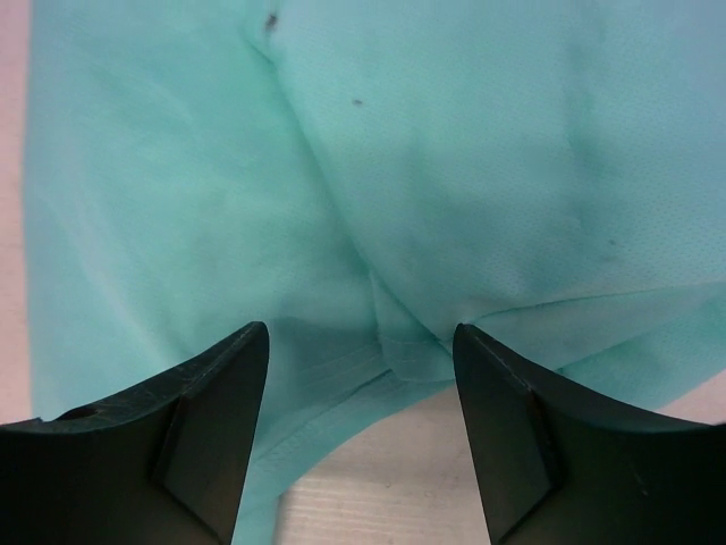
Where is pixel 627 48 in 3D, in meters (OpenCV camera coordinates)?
(0.092, -0.077, 0.152)

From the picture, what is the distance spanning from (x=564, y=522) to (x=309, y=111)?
15.1 centimetres

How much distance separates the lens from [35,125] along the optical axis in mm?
178

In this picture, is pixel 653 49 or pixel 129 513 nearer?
pixel 129 513

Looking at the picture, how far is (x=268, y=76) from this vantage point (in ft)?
0.557

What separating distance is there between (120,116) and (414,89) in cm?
11.6

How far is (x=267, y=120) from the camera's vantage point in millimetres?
172

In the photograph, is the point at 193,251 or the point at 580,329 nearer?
the point at 580,329

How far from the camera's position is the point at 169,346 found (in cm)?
18.4

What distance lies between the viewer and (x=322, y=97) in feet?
0.553

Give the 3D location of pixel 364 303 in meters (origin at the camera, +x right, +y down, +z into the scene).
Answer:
(0.002, 0.013, 0.175)

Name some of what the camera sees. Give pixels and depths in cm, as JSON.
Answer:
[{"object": "mint cloth", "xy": [376, 158], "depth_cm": 16.4}]

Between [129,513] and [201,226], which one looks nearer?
[129,513]

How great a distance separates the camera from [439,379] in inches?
6.77

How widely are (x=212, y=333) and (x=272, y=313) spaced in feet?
0.088

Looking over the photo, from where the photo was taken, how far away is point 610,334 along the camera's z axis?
154 mm

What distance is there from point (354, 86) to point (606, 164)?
0.093 meters

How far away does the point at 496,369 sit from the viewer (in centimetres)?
9.9
